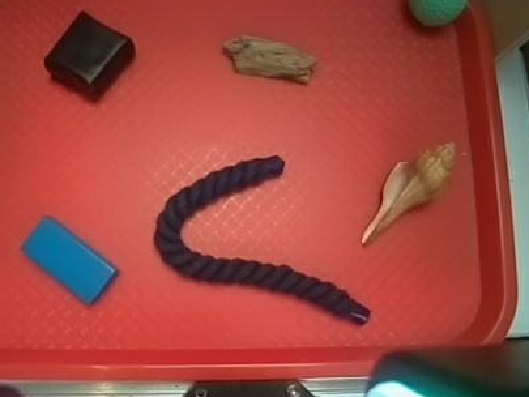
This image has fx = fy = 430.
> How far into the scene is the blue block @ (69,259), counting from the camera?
Around 27.8 cm.
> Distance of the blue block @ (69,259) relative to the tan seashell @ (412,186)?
Around 23.1 cm.
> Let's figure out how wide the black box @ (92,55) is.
Around 4.4 cm.
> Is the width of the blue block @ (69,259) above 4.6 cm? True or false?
False.
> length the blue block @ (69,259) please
Around 6.0 cm.
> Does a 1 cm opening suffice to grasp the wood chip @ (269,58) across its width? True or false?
False.
